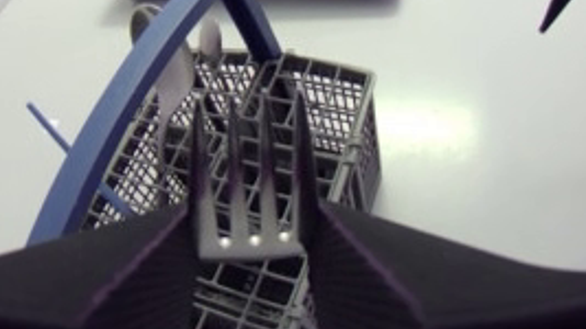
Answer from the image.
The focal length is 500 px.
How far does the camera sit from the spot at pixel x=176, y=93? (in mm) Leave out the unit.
273
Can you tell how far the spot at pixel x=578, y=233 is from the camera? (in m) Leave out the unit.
0.333
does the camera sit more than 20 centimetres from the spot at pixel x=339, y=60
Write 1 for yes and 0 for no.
1
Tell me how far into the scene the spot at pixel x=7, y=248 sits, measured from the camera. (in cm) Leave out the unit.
43.2
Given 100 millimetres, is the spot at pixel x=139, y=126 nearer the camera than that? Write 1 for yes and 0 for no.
0
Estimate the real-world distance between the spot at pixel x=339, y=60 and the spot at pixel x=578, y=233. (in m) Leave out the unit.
0.270
